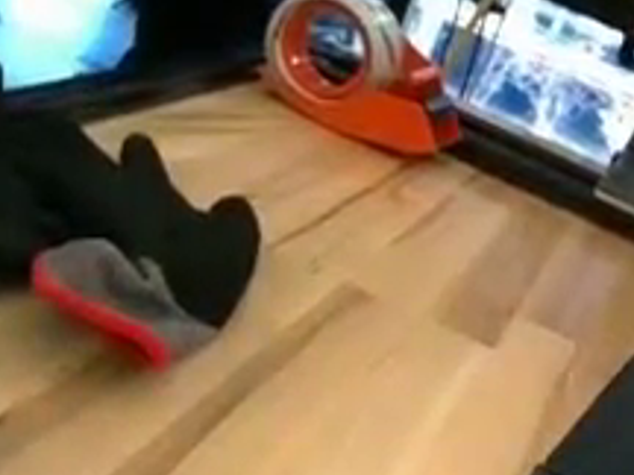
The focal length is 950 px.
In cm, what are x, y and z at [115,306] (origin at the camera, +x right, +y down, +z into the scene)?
(-7.1, 2.5, 38.1)

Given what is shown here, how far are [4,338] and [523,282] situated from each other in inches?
12.33

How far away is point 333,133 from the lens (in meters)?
0.74

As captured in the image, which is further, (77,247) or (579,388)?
(579,388)

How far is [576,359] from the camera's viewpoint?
509mm

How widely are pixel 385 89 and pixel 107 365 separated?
38.7cm

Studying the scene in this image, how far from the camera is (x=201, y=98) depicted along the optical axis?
717 millimetres

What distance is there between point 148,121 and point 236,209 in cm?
14.2

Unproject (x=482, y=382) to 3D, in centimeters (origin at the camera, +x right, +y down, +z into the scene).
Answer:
(8.1, 7.1, 46.1)

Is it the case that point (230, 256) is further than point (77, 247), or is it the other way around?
point (230, 256)

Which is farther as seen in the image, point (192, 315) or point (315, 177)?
point (315, 177)

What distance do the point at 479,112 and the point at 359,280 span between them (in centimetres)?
37.4

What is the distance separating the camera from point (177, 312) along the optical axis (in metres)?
0.41

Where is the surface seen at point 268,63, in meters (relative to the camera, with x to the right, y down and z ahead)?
(-0.034, -0.134, 0.760)

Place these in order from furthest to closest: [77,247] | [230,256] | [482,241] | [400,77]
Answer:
[400,77] → [482,241] → [230,256] → [77,247]

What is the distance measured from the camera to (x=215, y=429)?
0.37 m

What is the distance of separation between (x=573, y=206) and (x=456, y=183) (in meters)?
0.10

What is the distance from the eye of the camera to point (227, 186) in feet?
1.93

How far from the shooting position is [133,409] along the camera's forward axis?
0.37 m

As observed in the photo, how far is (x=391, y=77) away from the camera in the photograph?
0.72 metres

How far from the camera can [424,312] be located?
511 millimetres

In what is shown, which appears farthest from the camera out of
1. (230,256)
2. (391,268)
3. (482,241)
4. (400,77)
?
(400,77)

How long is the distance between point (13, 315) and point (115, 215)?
57 mm
